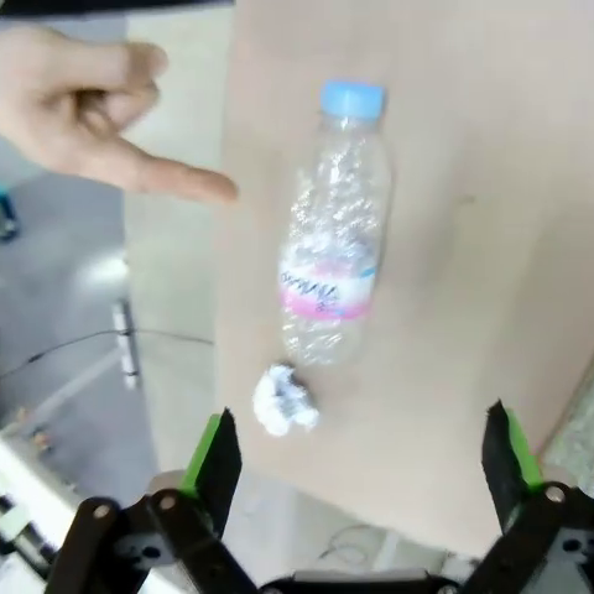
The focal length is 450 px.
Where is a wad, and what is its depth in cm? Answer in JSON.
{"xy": [285, 401], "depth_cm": 35.0}
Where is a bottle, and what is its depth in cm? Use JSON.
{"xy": [333, 248], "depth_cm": 24.5}
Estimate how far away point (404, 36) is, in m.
0.214
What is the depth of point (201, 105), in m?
1.247
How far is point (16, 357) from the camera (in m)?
2.565
